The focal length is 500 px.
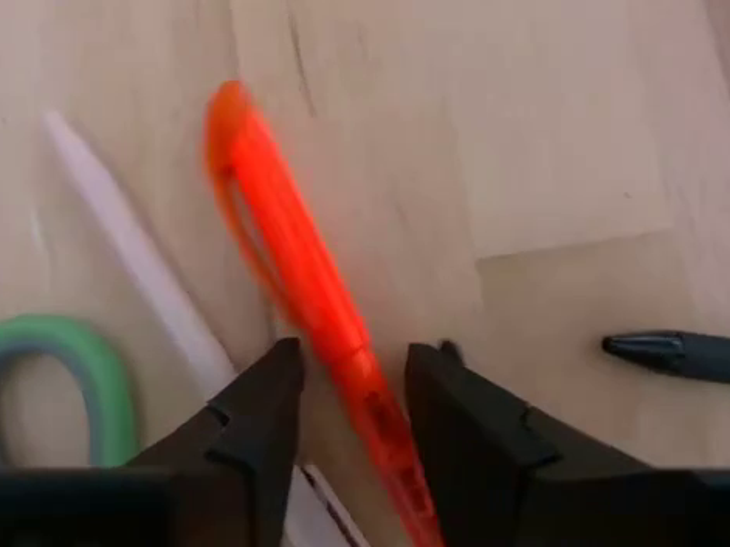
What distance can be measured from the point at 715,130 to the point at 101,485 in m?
0.138

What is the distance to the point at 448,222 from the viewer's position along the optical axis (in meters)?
0.112

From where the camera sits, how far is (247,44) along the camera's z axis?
11.1 cm

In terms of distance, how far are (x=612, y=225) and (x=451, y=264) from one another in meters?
0.037

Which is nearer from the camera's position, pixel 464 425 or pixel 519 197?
pixel 464 425

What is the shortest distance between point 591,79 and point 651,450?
3.20 inches

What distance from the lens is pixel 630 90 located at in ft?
0.391

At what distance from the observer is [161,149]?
0.107 metres

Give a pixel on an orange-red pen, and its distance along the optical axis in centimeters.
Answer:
[299, 258], 9.7 centimeters

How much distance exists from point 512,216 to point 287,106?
55 millimetres

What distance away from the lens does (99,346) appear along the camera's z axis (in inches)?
3.88

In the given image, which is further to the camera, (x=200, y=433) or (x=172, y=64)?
(x=172, y=64)

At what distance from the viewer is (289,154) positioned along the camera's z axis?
110 millimetres

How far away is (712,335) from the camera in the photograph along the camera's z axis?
0.380 feet

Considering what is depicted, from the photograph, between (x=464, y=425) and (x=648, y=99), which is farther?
(x=648, y=99)

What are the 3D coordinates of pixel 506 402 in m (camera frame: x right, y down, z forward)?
(0.021, 0.020, 0.080)

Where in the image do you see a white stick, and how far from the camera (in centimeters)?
(129, 244), 10.4 centimeters

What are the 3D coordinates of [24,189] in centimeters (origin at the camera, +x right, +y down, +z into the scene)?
(-7.5, -1.8, 10.3)

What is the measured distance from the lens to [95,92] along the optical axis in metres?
0.106
